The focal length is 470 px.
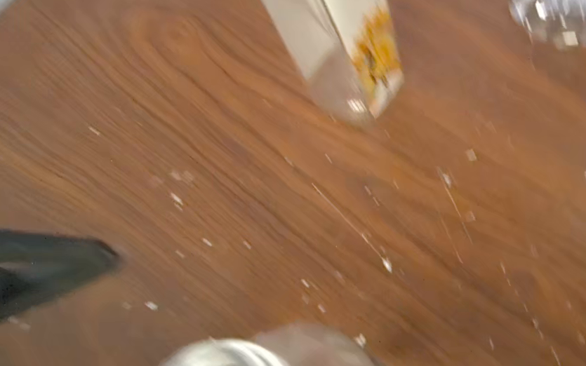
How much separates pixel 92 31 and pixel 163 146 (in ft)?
0.48

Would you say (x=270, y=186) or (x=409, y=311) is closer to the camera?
(x=409, y=311)

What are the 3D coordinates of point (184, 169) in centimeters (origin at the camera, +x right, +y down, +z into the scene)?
(-7.5, -0.6, 39.3)

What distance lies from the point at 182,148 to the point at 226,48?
0.299 feet

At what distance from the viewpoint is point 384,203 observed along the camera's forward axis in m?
0.32

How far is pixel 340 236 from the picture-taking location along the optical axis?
0.32m

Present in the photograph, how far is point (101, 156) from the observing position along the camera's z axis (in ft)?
1.40

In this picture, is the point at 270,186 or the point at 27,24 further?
the point at 27,24

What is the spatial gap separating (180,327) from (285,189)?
11.3 cm

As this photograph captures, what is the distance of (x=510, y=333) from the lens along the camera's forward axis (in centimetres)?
25.1

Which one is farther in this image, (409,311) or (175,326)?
(175,326)

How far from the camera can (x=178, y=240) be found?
0.36 metres

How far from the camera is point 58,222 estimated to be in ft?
1.34

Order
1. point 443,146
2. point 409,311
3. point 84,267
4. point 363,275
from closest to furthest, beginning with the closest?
point 84,267 → point 409,311 → point 363,275 → point 443,146

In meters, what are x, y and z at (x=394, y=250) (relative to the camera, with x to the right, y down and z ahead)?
(0.067, 0.041, 0.303)

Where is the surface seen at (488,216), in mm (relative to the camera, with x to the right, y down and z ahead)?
(128, 19, 292)

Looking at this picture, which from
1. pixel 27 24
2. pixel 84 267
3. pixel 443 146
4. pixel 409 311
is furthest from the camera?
pixel 27 24

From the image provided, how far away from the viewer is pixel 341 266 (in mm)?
311

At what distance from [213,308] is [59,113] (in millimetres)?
228

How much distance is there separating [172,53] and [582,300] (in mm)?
373

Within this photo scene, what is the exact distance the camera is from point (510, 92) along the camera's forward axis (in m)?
0.33

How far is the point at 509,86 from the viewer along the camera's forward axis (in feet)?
1.09

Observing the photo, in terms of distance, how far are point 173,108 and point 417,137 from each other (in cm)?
19.9
